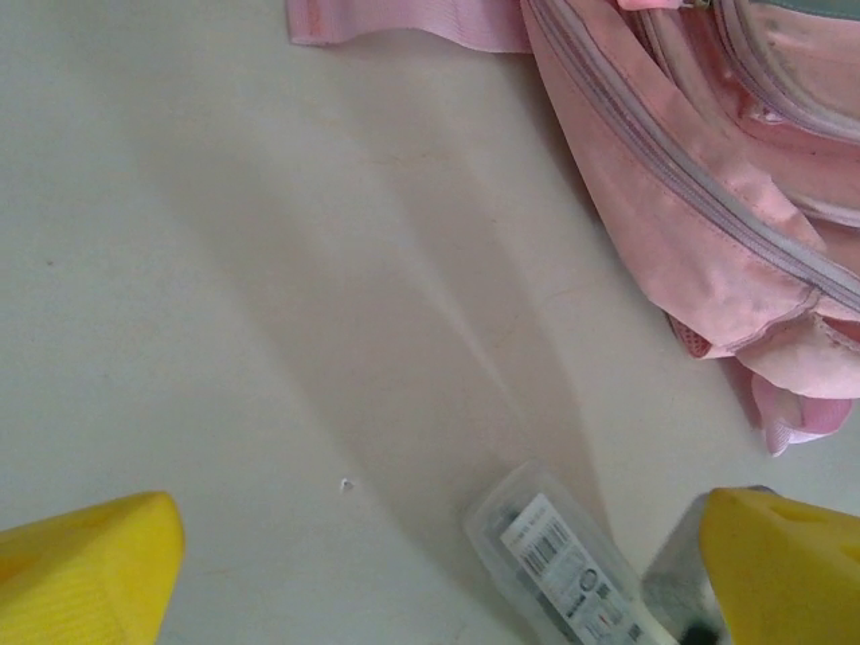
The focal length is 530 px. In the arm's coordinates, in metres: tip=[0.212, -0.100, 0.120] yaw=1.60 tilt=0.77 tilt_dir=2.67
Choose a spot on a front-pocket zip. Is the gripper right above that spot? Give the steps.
Front-pocket zip: at (583, 61)
Spot straight below the gripper: (310, 477)
Offset right in the picture: about 0.099 m
Offset up in the picture: about 0.169 m
Picture right, in the arm's axes = (cos(yaw), sin(yaw)) = (cos(1.60), sin(1.60)) = (-0.029, 1.000)
Picture up, in the arm's axes = (-sin(yaw), cos(yaw)) = (-1.000, -0.029)
Move = offset right * picture right + offset up * picture up = 0.099 * (-0.029, 1.000) + 0.169 * (-1.000, -0.029) = (-0.172, 0.094) m
Goal = tip + move = (0.212, -0.100) + (-0.172, 0.094) = (0.040, -0.006) m
Length of the move = sqrt((-0.172)^2 + 0.094^2) = 0.196 m
Lined up (within 0.02 m)? 0.196 >= 0.02, so no
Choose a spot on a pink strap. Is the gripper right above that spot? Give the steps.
Pink strap: at (488, 26)
Spot straight below the gripper: (310, 477)
Offset right in the picture: about 0.073 m
Offset up in the picture: about 0.205 m
Picture right, in the arm's axes = (cos(yaw), sin(yaw)) = (cos(1.60), sin(1.60)) = (-0.029, 1.000)
Picture up, in the arm's axes = (-sin(yaw), cos(yaw)) = (-1.000, -0.029)
Move = offset right * picture right + offset up * picture up = 0.073 * (-0.029, 1.000) + 0.205 * (-1.000, -0.029) = (-0.207, 0.067) m
Goal = tip + move = (0.212, -0.100) + (-0.207, 0.067) = (0.005, -0.033) m
Length of the move = sqrt((-0.207)^2 + 0.067^2) = 0.218 m
Lined up (within 0.02 m)? 0.218 >= 0.02, so no
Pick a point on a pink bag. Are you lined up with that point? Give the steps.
Pink bag: at (720, 110)
Spot straight below the gripper: (310, 477)
Offset right in the picture: about 0.154 m
Offset up in the picture: about 0.149 m
Picture right, in the arm's axes = (cos(yaw), sin(yaw)) = (cos(1.60), sin(1.60)) = (-0.029, 1.000)
Picture up, in the arm's axes = (-sin(yaw), cos(yaw)) = (-1.000, -0.029)
Move = offset right * picture right + offset up * picture up = 0.154 * (-0.029, 1.000) + 0.149 * (-1.000, -0.029) = (-0.153, 0.150) m
Goal = tip + move = (0.212, -0.100) + (-0.153, 0.150) = (0.059, 0.050) m
Length of the move = sqrt((-0.153)^2 + 0.150^2) = 0.214 m
Lined up (within 0.02 m)? 0.214 >= 0.02, so no
